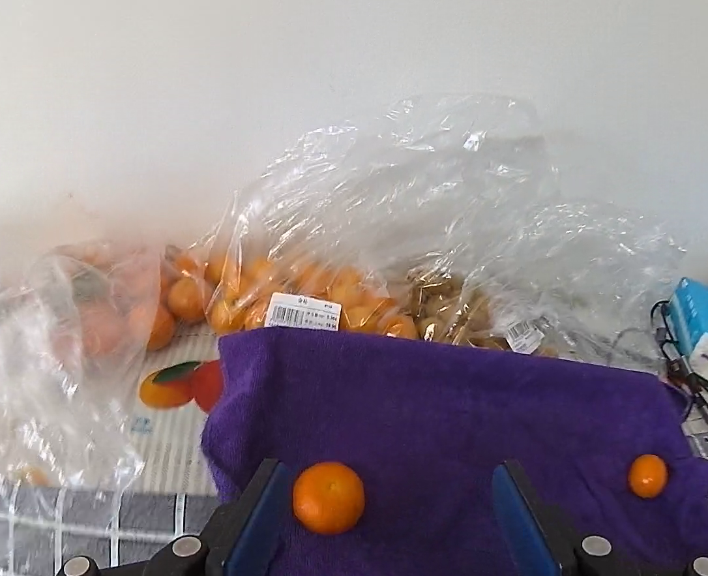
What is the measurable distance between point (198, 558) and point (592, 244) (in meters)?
0.364

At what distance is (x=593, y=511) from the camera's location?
202 millimetres

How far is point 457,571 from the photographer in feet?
0.569

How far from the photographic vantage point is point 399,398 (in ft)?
0.870

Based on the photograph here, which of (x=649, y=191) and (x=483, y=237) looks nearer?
(x=483, y=237)

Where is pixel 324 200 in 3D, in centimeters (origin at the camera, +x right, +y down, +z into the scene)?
(-2.3, -6.9, 31.2)

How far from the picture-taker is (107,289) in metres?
0.258

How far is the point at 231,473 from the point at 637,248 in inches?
14.12

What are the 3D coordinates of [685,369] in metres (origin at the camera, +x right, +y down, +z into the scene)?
(0.350, 0.069, 0.312)

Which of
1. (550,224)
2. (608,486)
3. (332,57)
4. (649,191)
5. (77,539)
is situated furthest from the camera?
(649,191)

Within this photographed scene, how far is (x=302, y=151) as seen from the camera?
28.2 cm

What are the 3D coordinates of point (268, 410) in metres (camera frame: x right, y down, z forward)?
(-0.052, 0.072, 0.230)

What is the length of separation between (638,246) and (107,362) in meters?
0.423

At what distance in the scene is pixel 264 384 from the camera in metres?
0.237

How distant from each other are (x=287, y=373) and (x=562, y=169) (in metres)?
0.319

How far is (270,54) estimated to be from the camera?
28.1cm

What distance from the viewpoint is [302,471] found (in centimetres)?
21.7

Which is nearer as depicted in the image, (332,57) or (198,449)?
(198,449)

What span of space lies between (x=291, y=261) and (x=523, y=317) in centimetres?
18.9

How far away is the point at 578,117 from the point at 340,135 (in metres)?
0.234

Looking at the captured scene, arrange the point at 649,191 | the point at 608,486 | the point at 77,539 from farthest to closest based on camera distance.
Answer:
1. the point at 649,191
2. the point at 608,486
3. the point at 77,539

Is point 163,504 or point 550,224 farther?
point 550,224

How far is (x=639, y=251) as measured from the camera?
292 millimetres
